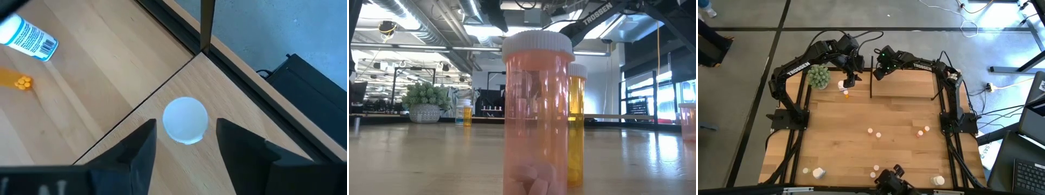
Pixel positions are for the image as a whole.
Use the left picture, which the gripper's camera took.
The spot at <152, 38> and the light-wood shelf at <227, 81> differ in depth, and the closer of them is the light-wood shelf at <227, 81>.
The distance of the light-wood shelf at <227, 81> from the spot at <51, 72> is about 0.238m.
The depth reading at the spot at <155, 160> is 0.155m.
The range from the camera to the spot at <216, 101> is 0.150m.
